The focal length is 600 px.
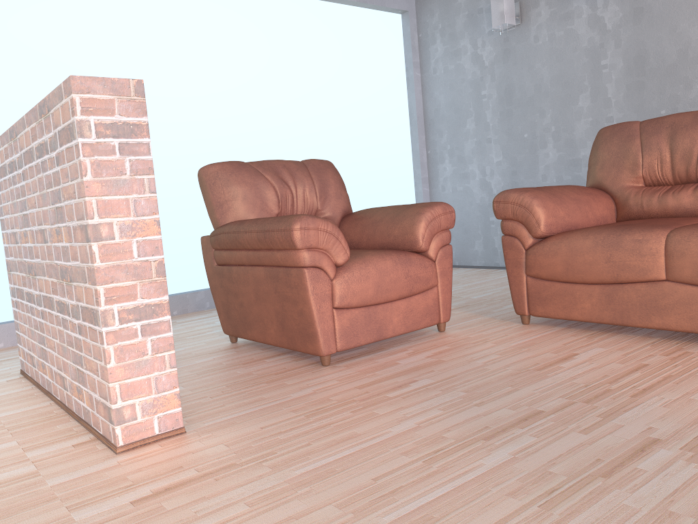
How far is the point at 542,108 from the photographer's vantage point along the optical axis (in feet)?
15.1

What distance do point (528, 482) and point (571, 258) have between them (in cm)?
149

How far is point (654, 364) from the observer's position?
2.11 metres

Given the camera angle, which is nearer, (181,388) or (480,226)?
(181,388)

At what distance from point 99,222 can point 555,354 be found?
5.59 feet

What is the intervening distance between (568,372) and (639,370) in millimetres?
231

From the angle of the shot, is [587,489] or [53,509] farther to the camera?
[53,509]

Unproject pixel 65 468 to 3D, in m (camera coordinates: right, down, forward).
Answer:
(-0.77, 0.56, 1.65)

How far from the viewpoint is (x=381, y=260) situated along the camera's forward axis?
8.59 feet

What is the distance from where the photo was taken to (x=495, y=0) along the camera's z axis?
4.61 m

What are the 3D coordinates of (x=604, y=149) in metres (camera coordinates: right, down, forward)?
(1.37, -0.60, 3.24)

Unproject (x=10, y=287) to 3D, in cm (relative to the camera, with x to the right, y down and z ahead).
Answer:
(-155, 12, 277)

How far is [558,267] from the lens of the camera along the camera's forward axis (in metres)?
2.68

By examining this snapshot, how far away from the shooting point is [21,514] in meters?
1.40

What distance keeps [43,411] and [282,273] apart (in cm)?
101

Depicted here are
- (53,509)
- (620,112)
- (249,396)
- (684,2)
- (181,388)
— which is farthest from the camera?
(620,112)

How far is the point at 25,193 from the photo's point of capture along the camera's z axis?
2.26m

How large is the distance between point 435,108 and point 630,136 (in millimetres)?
2522

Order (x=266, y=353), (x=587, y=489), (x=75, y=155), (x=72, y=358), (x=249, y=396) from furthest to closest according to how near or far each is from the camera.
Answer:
1. (x=266, y=353)
2. (x=249, y=396)
3. (x=72, y=358)
4. (x=75, y=155)
5. (x=587, y=489)

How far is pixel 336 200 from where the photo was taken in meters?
3.26

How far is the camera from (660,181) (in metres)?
3.02

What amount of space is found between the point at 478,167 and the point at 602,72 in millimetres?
1258

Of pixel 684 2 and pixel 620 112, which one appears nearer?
pixel 684 2
